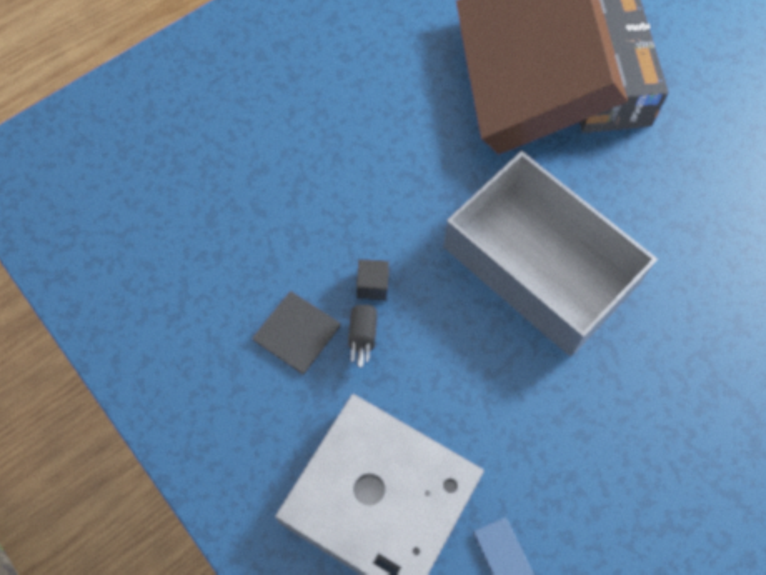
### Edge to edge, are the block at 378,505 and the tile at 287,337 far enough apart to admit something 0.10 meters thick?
no

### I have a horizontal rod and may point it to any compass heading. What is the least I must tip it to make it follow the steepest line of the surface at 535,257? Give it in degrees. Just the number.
0

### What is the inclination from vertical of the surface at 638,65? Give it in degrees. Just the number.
90

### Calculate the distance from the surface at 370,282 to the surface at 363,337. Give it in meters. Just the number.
0.06

